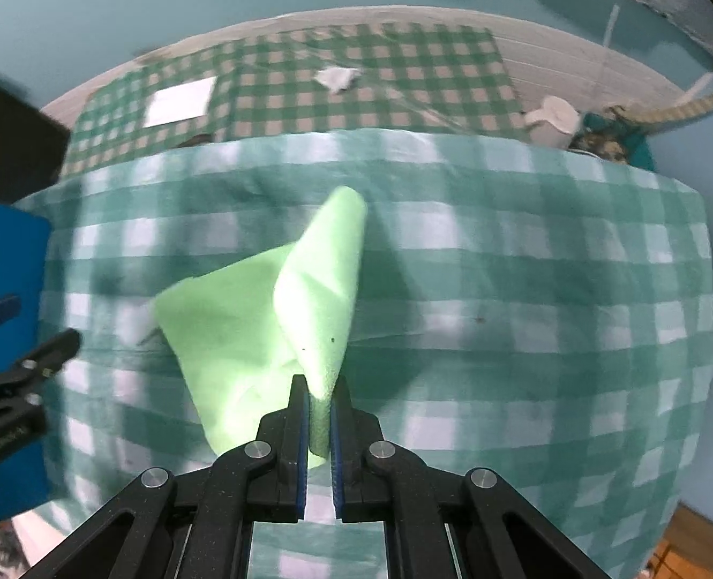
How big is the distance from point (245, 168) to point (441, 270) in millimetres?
144

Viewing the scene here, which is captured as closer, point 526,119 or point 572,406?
point 572,406

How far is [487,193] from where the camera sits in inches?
7.64

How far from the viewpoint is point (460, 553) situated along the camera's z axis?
54 millimetres

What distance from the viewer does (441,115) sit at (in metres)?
0.56

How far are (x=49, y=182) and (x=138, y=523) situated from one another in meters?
1.35

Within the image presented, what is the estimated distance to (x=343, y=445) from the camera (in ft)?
0.26

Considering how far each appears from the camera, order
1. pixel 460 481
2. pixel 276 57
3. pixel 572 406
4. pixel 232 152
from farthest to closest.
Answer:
pixel 276 57 → pixel 232 152 → pixel 572 406 → pixel 460 481

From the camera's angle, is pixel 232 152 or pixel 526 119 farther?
pixel 526 119

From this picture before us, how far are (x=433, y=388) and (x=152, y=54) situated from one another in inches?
39.26

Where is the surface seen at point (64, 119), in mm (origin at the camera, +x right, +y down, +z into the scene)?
(-1033, -654, 722)

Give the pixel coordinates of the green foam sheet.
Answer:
(276, 325)

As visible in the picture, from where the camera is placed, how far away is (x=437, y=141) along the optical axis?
20.0 cm

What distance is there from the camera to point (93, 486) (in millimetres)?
184

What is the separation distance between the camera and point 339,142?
20.4cm

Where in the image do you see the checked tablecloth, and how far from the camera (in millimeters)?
(517, 331), 183 millimeters

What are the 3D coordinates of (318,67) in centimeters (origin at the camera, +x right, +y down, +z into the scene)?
(-6.6, -47.3, 58.6)

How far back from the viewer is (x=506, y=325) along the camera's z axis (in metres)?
0.18

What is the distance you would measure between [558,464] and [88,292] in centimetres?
37.8
